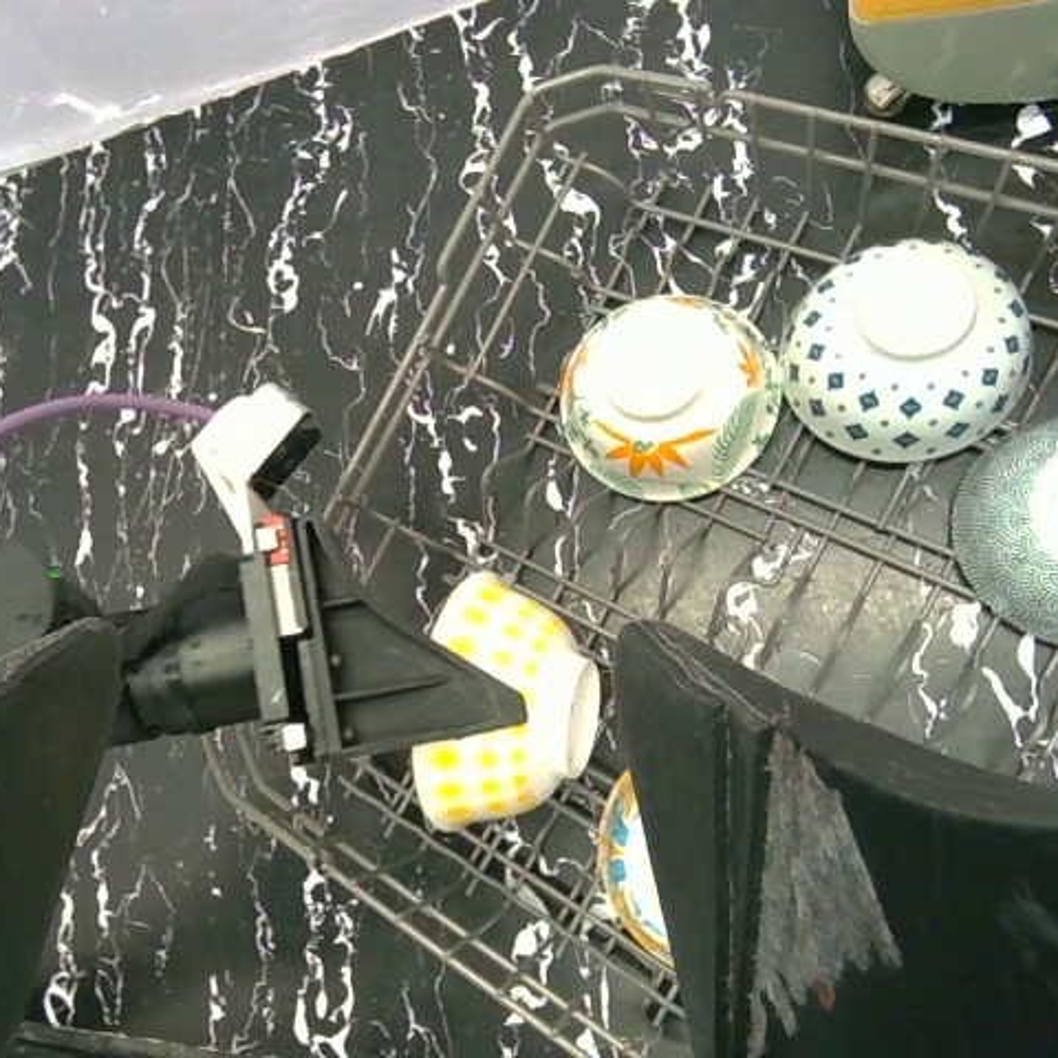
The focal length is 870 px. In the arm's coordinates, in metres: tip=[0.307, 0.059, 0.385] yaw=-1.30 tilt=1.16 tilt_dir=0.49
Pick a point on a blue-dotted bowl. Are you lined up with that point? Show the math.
Blue-dotted bowl: at (909, 347)
Going straight down, the gripper lands at: (674, 704)
Gap right in the image ~ 0.128 m
Gap up in the image ~ 0.158 m
Image right, in the arm's axes = (cos(yaw), sin(yaw)) = (cos(-1.30), sin(-1.30)) = (0.267, -0.964)
Image up, in the arm's axes = (-sin(yaw), cos(yaw)) = (0.964, 0.267)
Move = gap right * image right + gap up * image up = 0.128 * (0.267, -0.964) + 0.158 * (0.964, 0.267) = (0.186, -0.081) m
Target = tip + move = (0.307, 0.059) + (0.186, -0.081) = (0.493, -0.022) m
Distance to move = sqrt(0.186**2 + (-0.081)**2) = 0.203 m
Lined up (within 0.02 m)? 0.203 >= 0.02, so no
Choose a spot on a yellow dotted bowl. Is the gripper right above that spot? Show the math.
Yellow dotted bowl: at (503, 772)
Going straight down, the gripper lands at: (674, 704)
Gap right in the image ~ -0.053 m
Gap up in the image ~ -0.032 m
Image right, in the arm's axes = (cos(yaw), sin(yaw)) = (cos(-1.30), sin(-1.30)) = (0.267, -0.964)
Image up, in the arm's axes = (-sin(yaw), cos(yaw)) = (0.964, 0.267)
Move = gap right * image right + gap up * image up = -0.053 * (0.267, -0.964) + (-0.032) * (0.964, 0.267) = (-0.045, 0.043) m
Target = tip + move = (0.307, 0.059) + (-0.045, 0.043) = (0.262, 0.102) m
Distance to move = sqrt((-0.045)**2 + 0.043**2) = 0.062 m
Lined up (within 0.02 m)? 0.062 >= 0.02, so no
